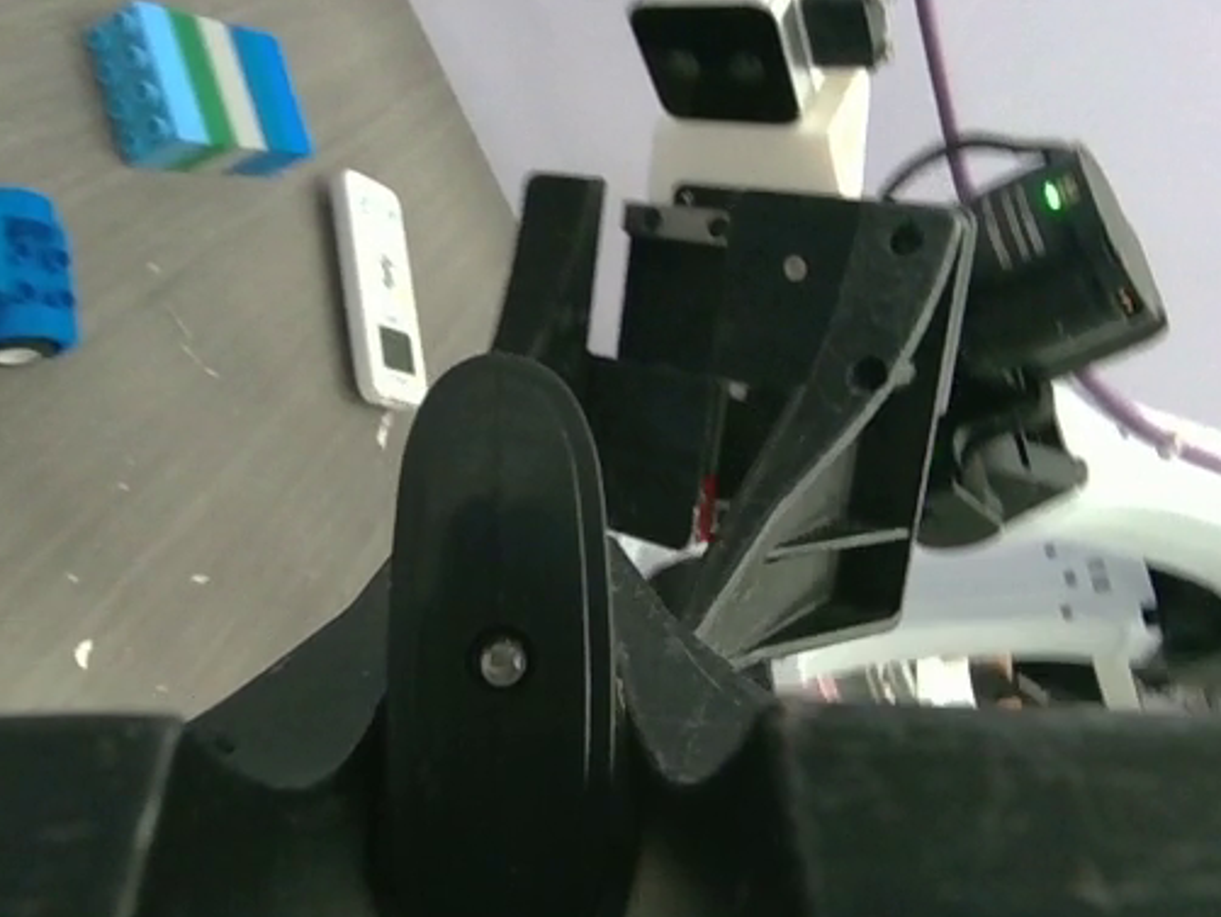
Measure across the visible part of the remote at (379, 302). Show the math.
Real span: about 13.5 cm
Opposite edges: (360, 173), (395, 406)
Span in the image = sqrt((395 - 360)^2 + (406 - 173)^2) = 236 px
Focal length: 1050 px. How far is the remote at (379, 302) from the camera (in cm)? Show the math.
Depth = focal length * real span / span in the image = 1050 * 13.5 / 236 = 60.1 cm
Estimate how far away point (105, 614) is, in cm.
39.1
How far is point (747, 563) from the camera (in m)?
0.21
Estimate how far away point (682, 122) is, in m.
0.29
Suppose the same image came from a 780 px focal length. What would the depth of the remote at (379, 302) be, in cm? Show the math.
Depth = focal length * real span / span in the image = 780 * 13.5 / 236 = 44.6 cm
